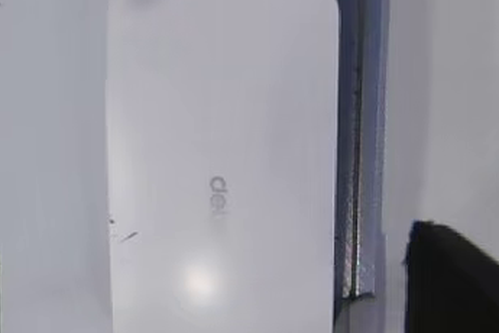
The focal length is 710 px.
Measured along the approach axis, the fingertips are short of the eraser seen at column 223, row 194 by 60 millimeters.
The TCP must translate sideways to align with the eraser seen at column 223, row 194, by 8 millimeters to the right.
